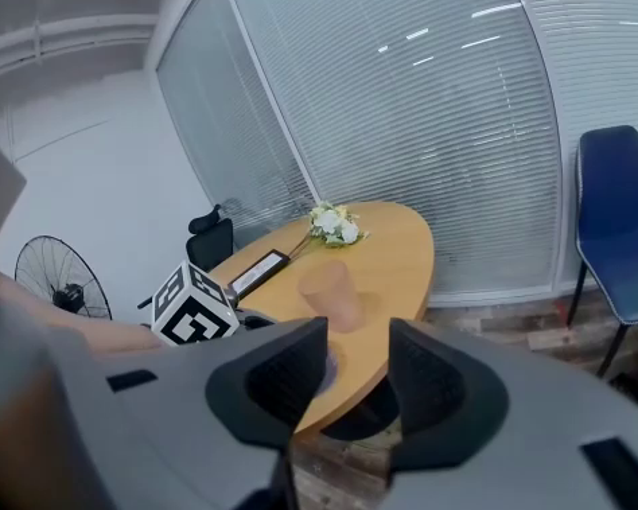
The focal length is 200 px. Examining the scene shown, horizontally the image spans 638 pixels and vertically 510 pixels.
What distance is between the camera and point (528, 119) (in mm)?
357

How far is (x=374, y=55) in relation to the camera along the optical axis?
50.6cm

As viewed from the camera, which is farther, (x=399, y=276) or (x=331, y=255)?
(x=331, y=255)

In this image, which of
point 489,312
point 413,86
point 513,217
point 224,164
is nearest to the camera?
point 413,86

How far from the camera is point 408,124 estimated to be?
60.5 centimetres

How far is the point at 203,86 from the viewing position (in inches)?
39.32

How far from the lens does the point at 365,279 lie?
410 millimetres

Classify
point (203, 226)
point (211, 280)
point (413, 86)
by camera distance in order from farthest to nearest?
point (203, 226), point (413, 86), point (211, 280)

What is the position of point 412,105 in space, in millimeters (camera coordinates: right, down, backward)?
(325, -535, -556)

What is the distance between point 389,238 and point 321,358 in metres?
0.44

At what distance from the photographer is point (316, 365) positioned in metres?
0.11

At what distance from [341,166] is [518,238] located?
0.86 m

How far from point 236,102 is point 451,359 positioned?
137.2 centimetres

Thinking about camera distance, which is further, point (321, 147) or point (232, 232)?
point (232, 232)

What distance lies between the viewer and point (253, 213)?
1.43 meters

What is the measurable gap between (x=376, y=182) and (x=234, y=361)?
0.88 meters

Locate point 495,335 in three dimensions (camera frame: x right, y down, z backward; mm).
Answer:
(804, 422, -731)

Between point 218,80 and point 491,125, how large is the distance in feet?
4.73

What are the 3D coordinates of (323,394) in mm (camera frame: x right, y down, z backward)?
(1, 183, -248)

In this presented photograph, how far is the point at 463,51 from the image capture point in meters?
0.35

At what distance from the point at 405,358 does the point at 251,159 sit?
1.31 m

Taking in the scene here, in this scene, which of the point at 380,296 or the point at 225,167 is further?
the point at 225,167

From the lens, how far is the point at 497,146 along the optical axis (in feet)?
1.55
